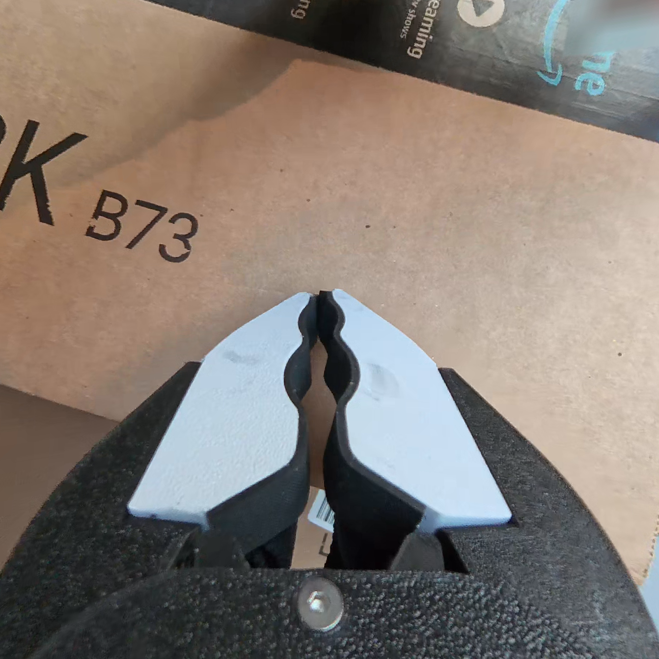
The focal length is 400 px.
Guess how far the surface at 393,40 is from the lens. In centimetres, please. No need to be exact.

about 16 cm

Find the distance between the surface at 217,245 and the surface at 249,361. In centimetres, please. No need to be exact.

about 7 cm

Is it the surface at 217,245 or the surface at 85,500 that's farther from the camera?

the surface at 217,245

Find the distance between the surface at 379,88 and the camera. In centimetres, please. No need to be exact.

about 15 cm

